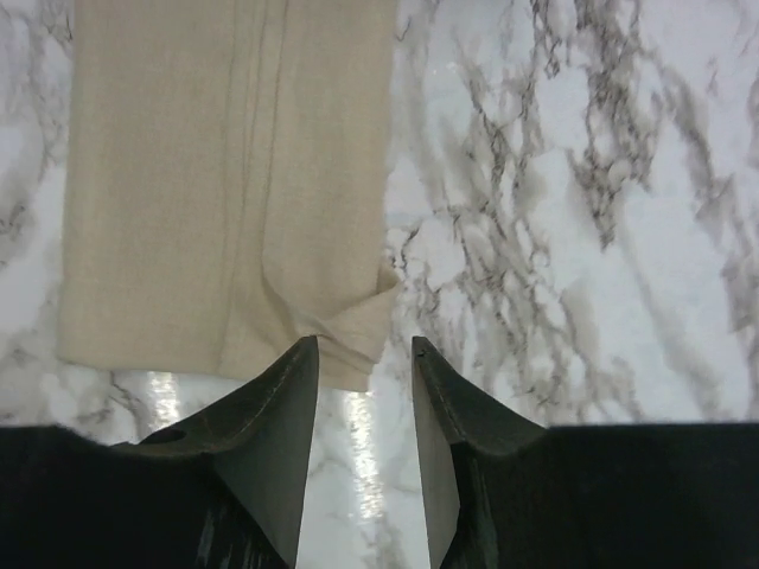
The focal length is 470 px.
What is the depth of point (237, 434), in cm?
7.5
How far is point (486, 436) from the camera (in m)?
0.07
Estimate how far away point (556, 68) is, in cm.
31.0
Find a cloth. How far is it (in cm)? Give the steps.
Location: (225, 225)
Opposite edges: (68, 179), (382, 195)
Size in pixels = sqrt((382 - 68)**2 + (195 - 179)**2) = 314 px
Actual size ~ 17.3 cm
Distance = focal length * actual size / size in pixels = 470 * 17.3 / 314 = 25.9 cm
